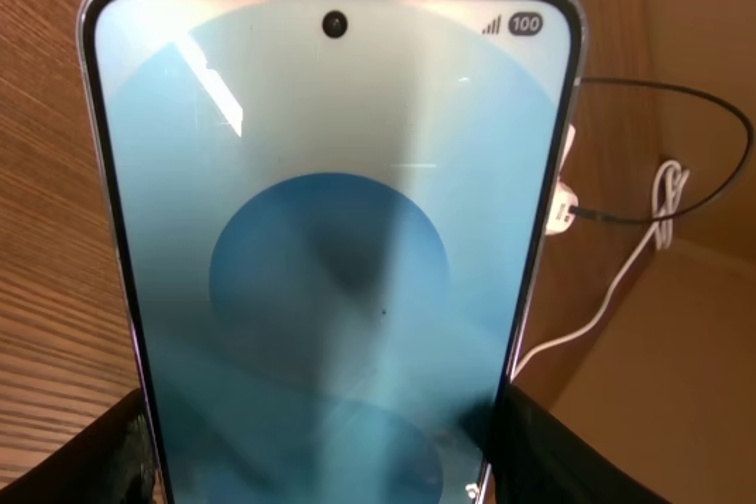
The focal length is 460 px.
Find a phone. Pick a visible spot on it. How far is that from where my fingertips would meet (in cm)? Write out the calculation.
Where the fingertips would meet: at (319, 412), depth ≈ 9.5 cm
Phone: at (330, 129), depth ≈ 6.9 cm
Ahead = object depth - fingertip depth = 6.9 - 9.5 = -2.6 cm
Right of the fingertips ≈ 0.2 cm
Down from the fingertips ≈ -5.2 cm
Distance = √(ahead² + right² + down²) = √((-2.6)² + 0.2² + (-5.2)²) = 5.8 cm
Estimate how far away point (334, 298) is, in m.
0.080
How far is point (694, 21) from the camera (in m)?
0.472
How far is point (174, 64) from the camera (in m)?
0.065
